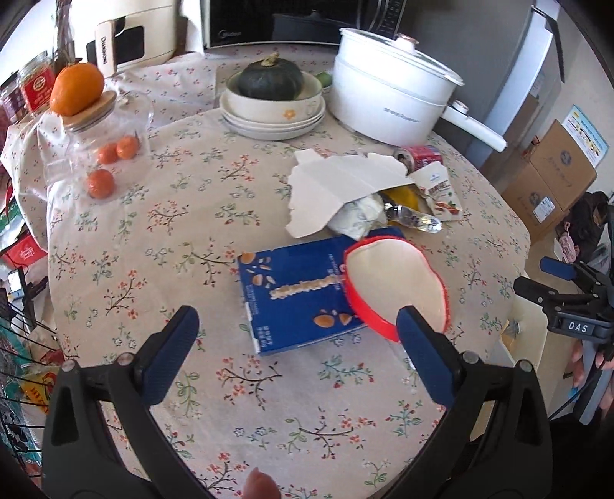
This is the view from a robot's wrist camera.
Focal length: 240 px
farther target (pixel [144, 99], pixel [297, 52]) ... Pixel [297, 52].
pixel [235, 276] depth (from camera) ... 9 inches.
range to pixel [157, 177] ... 11 inches.
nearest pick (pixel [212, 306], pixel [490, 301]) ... Pixel [212, 306].
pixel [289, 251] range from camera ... 9 inches.
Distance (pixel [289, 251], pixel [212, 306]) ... 3 inches.
